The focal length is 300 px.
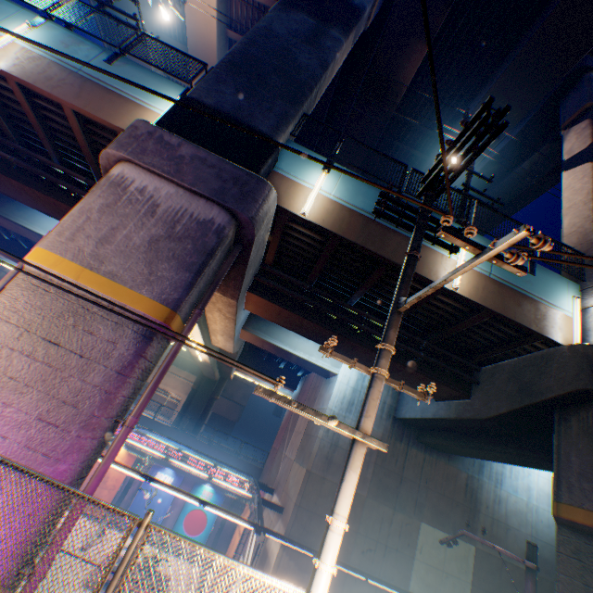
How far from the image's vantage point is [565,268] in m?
10.0

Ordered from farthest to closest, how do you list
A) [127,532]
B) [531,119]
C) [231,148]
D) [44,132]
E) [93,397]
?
[531,119] → [44,132] → [231,148] → [93,397] → [127,532]

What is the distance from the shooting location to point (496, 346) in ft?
34.8

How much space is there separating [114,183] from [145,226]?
1.39 m

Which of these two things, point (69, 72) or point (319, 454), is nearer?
point (69, 72)

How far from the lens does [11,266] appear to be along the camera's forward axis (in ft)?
13.0

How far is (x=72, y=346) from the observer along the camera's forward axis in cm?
563

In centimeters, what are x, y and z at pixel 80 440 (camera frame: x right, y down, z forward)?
(-379, 252, 519)

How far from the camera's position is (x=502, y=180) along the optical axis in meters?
19.5

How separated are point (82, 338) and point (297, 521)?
1283 centimetres

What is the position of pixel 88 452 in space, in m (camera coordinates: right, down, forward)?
(-3.82, 2.87, 5.44)

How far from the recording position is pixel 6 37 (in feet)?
28.3

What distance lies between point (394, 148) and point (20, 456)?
86.0ft

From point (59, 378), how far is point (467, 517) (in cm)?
1880

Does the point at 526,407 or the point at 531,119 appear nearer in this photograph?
the point at 526,407

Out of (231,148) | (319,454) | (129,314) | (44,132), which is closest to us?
(129,314)

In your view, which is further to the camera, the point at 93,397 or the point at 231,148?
the point at 231,148

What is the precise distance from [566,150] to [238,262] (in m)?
16.1

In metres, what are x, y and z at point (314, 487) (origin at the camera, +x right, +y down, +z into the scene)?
(0.86, 9.06, 14.05)

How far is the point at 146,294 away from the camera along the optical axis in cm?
621

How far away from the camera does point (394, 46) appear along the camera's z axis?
54.4ft

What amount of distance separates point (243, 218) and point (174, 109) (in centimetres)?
390

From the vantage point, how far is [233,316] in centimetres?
1175
